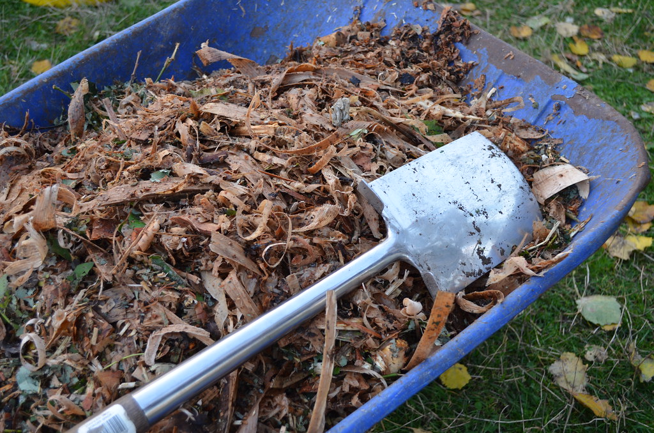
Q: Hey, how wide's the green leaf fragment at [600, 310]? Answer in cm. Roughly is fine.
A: roughly 4 centimeters
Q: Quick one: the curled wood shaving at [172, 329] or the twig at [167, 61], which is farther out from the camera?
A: The twig.
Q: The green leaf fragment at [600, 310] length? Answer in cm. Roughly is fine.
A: I make the green leaf fragment at [600, 310] about 7 centimeters.
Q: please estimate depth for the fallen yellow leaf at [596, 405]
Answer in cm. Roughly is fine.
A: Roughly 83 centimeters from the viewpoint.
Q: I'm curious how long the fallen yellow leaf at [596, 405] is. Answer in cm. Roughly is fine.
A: Roughly 7 centimeters.
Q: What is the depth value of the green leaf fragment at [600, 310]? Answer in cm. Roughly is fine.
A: The camera is 91 centimeters from the green leaf fragment at [600, 310].
